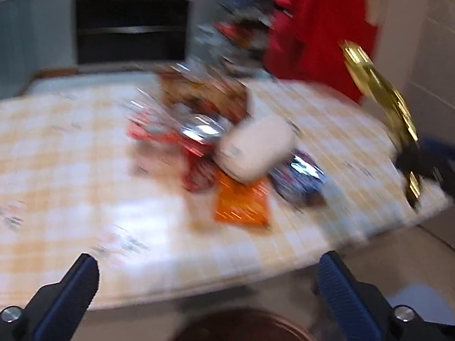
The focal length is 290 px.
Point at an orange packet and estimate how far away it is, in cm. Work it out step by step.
Location: (240, 204)
Endpoints: (214, 195), (268, 204)
Span in pixels = sqrt((268 - 214)^2 + (204 - 195)^2) = 55 px
True span ≈ 7.7 cm
Depth = focal length * true span / span in pixels = 290 * 7.7 / 55 = 40.6 cm
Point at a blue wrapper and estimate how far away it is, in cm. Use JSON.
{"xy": [301, 180], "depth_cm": 43.0}
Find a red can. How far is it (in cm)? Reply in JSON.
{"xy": [198, 134], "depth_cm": 37.0}
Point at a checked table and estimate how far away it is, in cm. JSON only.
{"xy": [21, 190], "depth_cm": 38.4}
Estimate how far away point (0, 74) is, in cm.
129.9
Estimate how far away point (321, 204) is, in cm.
42.9
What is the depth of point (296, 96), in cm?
77.4
